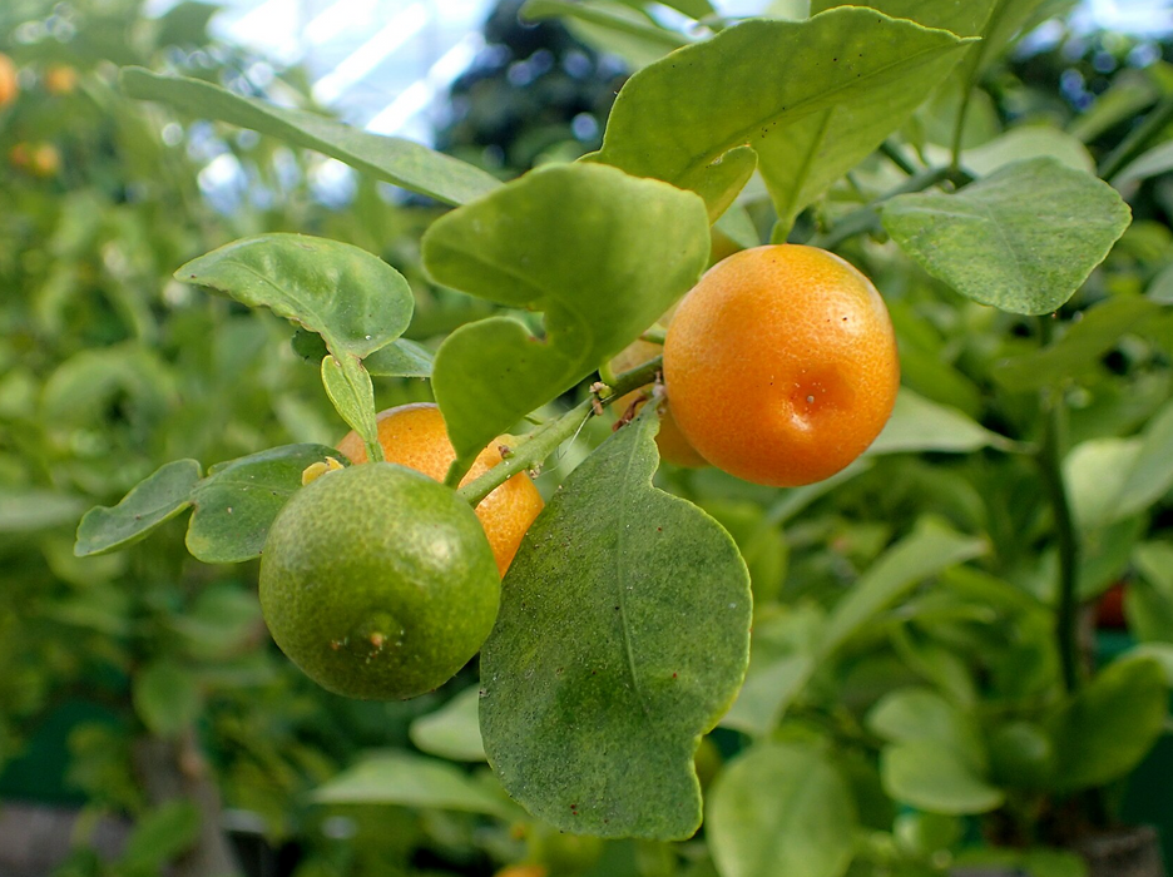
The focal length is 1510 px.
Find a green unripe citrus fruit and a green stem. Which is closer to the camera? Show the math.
Green unripe citrus fruit: pixel (379, 583), depth ≈ 19.3 cm
Green stem: pixel (1060, 526), depth ≈ 38.5 cm
Compare the depths: 19.3 < 38.5
Answer: green unripe citrus fruit
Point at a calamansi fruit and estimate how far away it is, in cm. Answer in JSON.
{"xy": [782, 365], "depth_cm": 22.6}
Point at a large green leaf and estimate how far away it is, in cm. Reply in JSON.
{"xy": [613, 650], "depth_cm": 19.9}
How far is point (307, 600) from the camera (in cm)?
19.3
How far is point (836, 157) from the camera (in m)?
0.25
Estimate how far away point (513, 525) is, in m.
0.23
